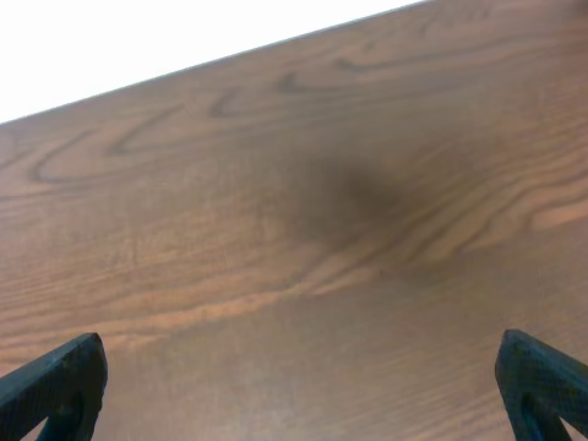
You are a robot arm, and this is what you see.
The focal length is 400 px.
<question>Work out how far the white wall near x=93, y=49 is from the spot at x=216, y=228. Round it.</question>
<answer>Approx. 27 cm</answer>
<question>What distance separates the spot at x=505, y=30 from the camera? Round it.</question>
<answer>Approx. 50 cm</answer>
<question>what is distance of the spot at x=4, y=27 to the camera
Round it.</question>
<answer>Approx. 43 cm</answer>
<question>depth from camera for the white wall near x=93, y=49
Round it.</question>
<answer>Approx. 48 cm</answer>
<question>closest to cam between the spot at x=33, y=105 and the spot at x=216, y=228?</question>
<answer>The spot at x=216, y=228</answer>
